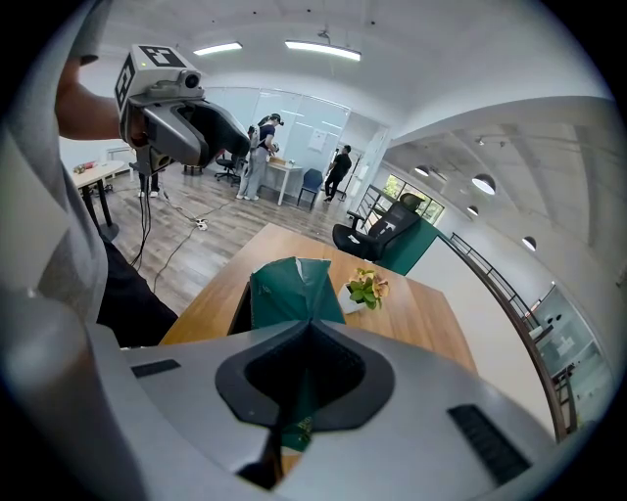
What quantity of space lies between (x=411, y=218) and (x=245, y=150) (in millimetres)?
1501

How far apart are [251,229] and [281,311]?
1.981 m

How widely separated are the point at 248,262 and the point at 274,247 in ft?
0.401

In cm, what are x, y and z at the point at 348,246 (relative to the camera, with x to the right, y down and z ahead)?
(34.8, -1.5, 146.1)

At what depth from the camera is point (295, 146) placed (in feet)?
10.052

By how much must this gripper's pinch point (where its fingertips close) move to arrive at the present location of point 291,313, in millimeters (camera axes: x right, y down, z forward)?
(-11, 1, 8)

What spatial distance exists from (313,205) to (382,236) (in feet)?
7.602

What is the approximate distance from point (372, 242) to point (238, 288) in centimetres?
126.4

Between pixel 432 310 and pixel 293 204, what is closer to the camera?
pixel 432 310

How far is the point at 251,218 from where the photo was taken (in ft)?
6.916

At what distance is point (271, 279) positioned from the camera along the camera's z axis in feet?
0.415

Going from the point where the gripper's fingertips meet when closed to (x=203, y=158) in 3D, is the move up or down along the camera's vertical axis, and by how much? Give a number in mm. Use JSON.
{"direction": "up", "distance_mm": 130}

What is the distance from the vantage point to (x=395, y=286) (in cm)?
57.4

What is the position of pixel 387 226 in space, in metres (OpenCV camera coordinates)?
(0.824, -0.235, 1.538)

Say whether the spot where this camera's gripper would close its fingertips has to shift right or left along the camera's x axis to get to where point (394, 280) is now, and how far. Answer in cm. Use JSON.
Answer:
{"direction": "right", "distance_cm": 37.0}

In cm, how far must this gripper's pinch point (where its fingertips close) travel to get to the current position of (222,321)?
26.1

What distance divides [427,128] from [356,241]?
200.8 cm

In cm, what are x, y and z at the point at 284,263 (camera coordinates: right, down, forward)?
(-2.8, 1.5, 13.7)

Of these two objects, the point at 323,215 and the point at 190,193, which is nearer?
the point at 190,193

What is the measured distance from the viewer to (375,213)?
9.144ft

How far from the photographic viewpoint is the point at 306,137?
2.949 meters

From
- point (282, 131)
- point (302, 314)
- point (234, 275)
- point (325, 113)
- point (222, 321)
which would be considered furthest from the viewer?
point (282, 131)

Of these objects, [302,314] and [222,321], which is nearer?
[302,314]

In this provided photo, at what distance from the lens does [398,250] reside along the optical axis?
4.444 ft

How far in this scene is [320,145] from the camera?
9.878 ft

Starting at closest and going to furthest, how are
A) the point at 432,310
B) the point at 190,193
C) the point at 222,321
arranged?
1. the point at 222,321
2. the point at 432,310
3. the point at 190,193

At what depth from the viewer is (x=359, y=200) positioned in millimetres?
3644
